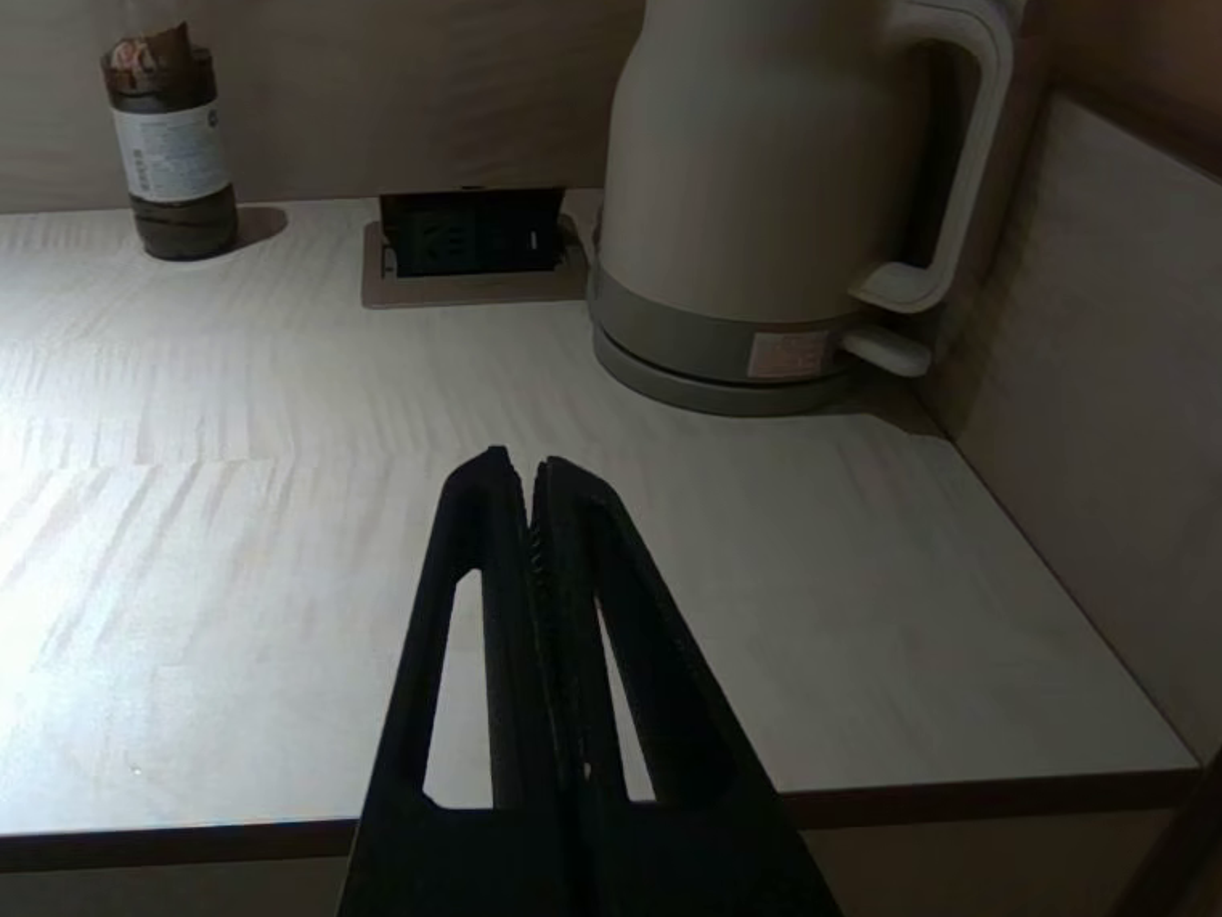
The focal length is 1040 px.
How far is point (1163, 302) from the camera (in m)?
0.335
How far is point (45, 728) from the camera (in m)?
0.353
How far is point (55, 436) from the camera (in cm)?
49.9
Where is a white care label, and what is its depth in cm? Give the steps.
Position in the image: (174, 164)
Opposite edges: (122, 160), (220, 144)
Size in pixels = √((220 - 122)² + (160 - 144)²) = 99 px
Physical size ≈ 5.9 cm
Distance = focal length · physical size / size in pixels = 1040 · 5.9 / 99 = 62.0 cm
